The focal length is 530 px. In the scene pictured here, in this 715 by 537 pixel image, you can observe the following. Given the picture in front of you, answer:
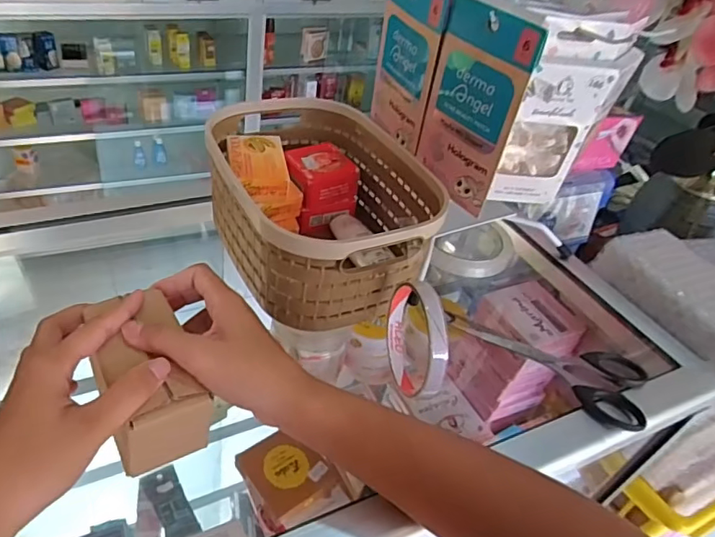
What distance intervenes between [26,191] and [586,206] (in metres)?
1.755

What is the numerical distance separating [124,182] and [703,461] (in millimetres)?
1750

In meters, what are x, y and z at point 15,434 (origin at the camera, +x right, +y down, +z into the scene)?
(-0.169, 0.081, 0.242)

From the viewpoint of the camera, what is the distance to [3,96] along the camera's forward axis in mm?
1482

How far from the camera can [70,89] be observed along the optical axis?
1537 millimetres

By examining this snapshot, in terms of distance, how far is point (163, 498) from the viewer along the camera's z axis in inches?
27.02

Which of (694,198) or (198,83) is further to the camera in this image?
(198,83)

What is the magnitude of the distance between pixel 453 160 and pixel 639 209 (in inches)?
22.75

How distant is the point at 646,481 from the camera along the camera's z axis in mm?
556

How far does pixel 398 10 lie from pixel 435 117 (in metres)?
0.088

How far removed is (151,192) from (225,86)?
1.520 ft

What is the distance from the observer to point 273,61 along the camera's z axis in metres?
1.812

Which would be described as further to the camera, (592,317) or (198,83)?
(198,83)

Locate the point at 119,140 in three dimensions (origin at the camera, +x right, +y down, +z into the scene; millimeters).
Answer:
(-805, -433, 1691)

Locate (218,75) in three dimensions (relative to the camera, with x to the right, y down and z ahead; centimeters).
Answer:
(-47.7, -65.4, 173.6)

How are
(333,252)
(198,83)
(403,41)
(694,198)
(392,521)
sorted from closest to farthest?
1. (392,521)
2. (333,252)
3. (403,41)
4. (694,198)
5. (198,83)

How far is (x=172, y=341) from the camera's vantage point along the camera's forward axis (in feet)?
0.991

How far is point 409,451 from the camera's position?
30.1cm

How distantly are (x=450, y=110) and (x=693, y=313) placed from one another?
0.278 meters

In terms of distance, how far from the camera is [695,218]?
0.817 meters

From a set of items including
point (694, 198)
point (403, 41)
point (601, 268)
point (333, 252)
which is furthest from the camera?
point (694, 198)

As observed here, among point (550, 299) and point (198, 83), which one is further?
point (198, 83)

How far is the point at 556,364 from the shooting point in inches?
17.36
